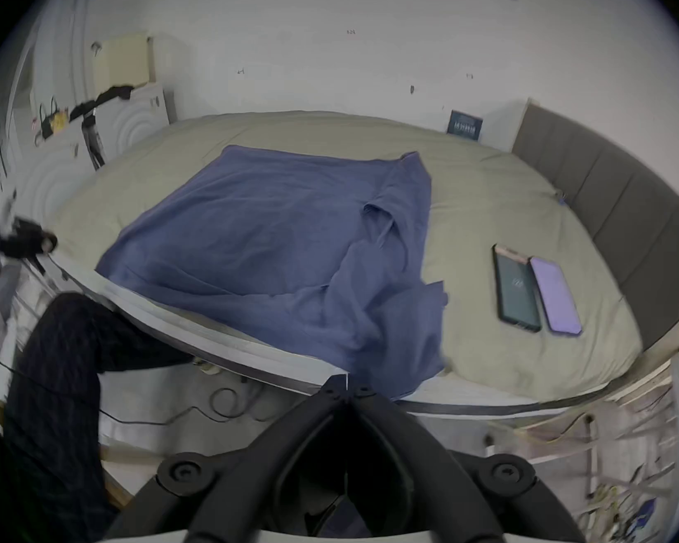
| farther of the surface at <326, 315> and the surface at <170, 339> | The surface at <170, 339> |
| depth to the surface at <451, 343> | 25.1 centimetres |
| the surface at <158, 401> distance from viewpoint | 58.8 centimetres |
